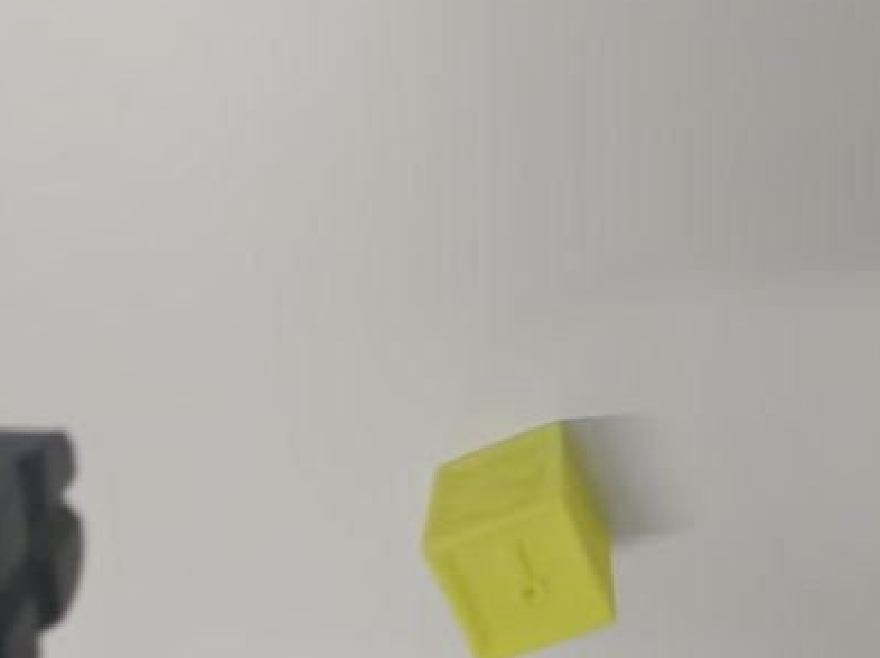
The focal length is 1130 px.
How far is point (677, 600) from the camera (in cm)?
46.9
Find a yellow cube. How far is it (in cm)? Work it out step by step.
Position in the image: (518, 544)
Endpoints: (482, 451), (553, 640)
Apparent size = sqrt((553 - 482)**2 + (640 - 451)**2) = 202 px
Actual size ~ 7.2 cm
Distance from the camera = focal length * actual size / apparent size = 1130 * 7.2 / 202 = 40.3 cm
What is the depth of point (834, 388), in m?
0.444
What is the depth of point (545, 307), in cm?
43.4
